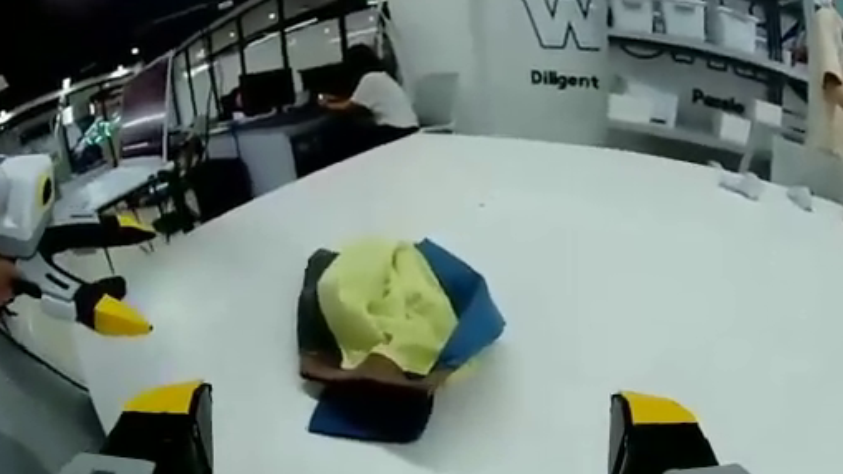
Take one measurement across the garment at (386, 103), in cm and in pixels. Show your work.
Actual size ≈ 27.3 cm
Edges: (372, 118), (402, 89)
Size in pixels = √((402 - 372)² + (118 - 89)²) = 42 px
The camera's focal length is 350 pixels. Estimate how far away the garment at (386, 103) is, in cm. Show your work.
Distance from the camera = focal length · actual size / size in pixels = 350 · 27.3 / 42 = 227.5 cm
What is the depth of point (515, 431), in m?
0.212
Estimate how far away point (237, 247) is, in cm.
52.1
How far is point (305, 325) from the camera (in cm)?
30.1
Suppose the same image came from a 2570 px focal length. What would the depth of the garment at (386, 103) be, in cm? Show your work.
Distance from the camera = focal length · actual size / size in pixels = 2570 · 27.3 / 42 = 1670.5 cm
